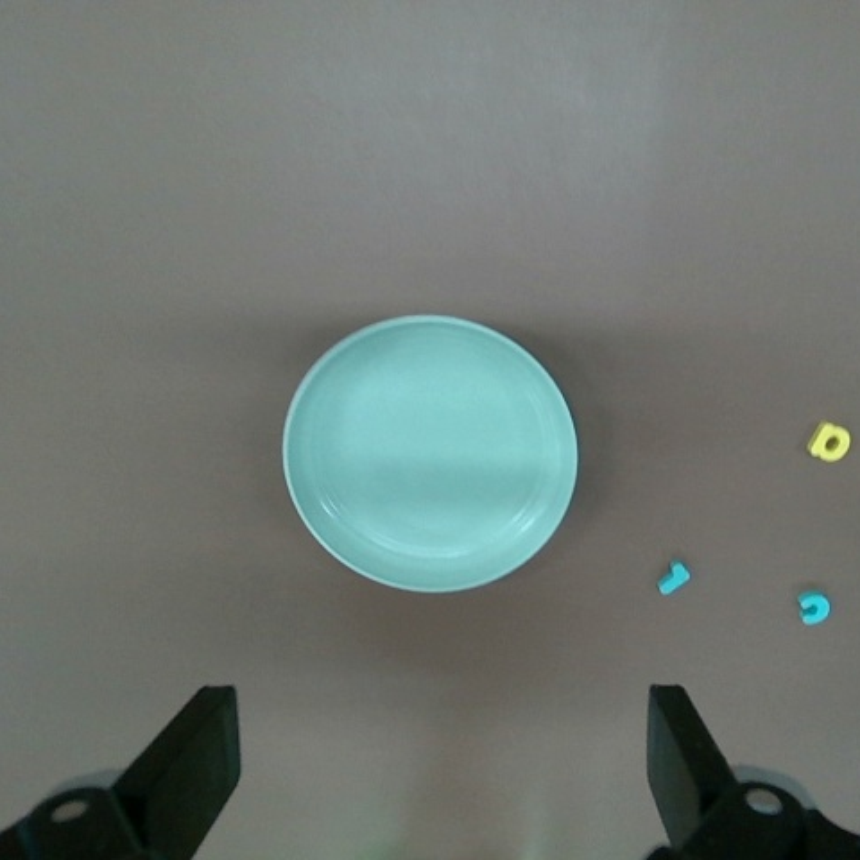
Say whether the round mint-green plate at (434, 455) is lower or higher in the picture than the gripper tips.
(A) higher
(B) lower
A
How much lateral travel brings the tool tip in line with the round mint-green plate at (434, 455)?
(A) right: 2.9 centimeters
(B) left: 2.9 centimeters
B
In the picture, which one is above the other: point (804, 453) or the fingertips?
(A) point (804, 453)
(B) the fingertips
A
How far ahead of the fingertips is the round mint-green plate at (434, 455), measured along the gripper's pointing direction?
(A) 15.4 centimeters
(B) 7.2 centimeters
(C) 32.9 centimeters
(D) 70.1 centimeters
C
